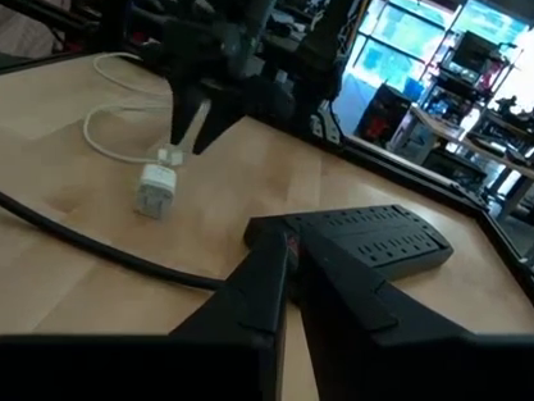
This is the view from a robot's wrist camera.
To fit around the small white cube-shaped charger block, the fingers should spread 3.1 cm.
